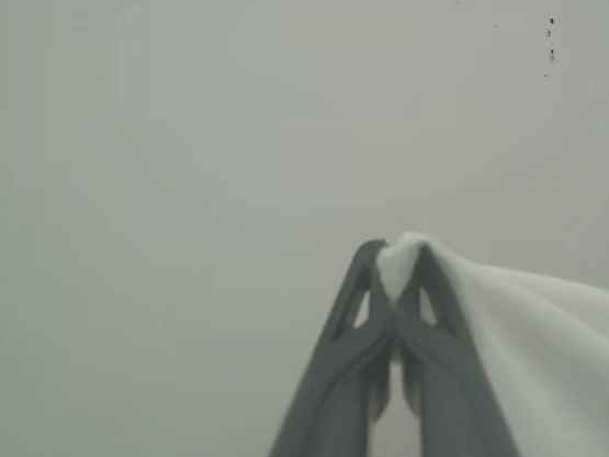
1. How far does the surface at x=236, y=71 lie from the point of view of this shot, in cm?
47.1 centimeters
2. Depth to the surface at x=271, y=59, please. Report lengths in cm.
47.2 centimeters
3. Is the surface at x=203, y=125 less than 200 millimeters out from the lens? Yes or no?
no
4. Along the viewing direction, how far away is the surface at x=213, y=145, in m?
0.478 meters
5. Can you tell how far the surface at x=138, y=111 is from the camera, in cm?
48.0 centimeters
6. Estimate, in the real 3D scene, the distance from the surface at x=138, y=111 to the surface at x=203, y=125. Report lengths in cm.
5.3 centimeters
